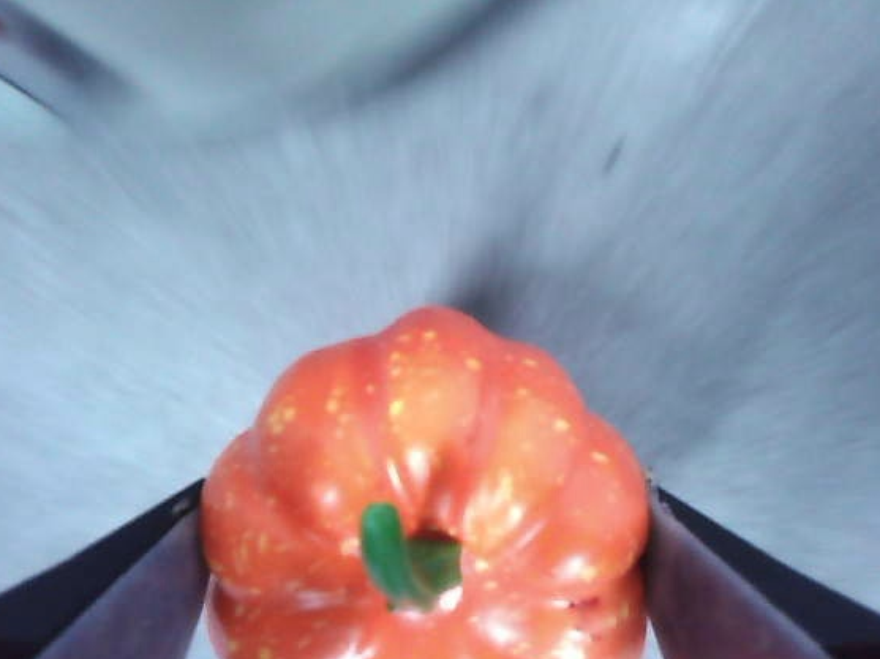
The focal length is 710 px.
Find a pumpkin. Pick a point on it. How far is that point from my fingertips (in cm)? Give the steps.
Where the fingertips would meet: pixel (424, 498), depth ≈ 13.4 cm
Pumpkin: pixel (425, 553), depth ≈ 9.0 cm
Ahead = object depth - fingertip depth = 9.0 - 13.4 = -4.4 cm
Right of the fingertips ≈ 0.0 cm
Down from the fingertips ≈ -0.1 cm
Straight-line distance = sqrt(ahead^2 + right^2 + down^2) = sqrt((-4.4)^2 + 0.0^2 + (-0.1)^2) = 4.4 cm
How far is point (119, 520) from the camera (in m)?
0.21
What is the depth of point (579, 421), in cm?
10.7
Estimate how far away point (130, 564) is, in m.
0.08
